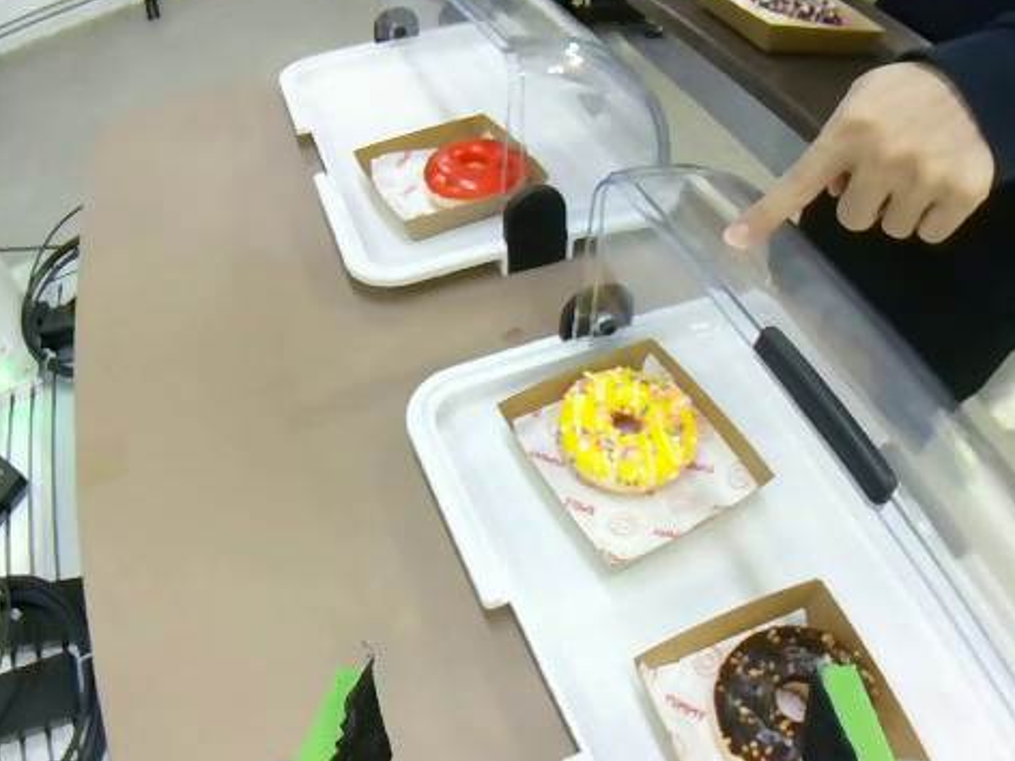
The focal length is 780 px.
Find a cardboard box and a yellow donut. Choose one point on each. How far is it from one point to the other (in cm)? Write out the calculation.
Cardboard box: pixel (775, 33), depth ≈ 52.3 cm
Yellow donut: pixel (626, 424), depth ≈ 51.1 cm
Gap across the image ≈ 32.9 cm
Depth gap = 52.3 − 51.1 = 1.2 cm
Total distance = √(gap across the image² + depth gap²) = √(32.9² + 1.2²) = 32.9 cm
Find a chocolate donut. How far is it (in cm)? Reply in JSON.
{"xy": [779, 656], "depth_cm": 42.2}
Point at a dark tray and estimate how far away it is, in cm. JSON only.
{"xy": [798, 87], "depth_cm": 50.4}
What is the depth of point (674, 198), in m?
0.412
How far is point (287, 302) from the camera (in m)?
0.606
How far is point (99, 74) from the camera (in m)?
2.586
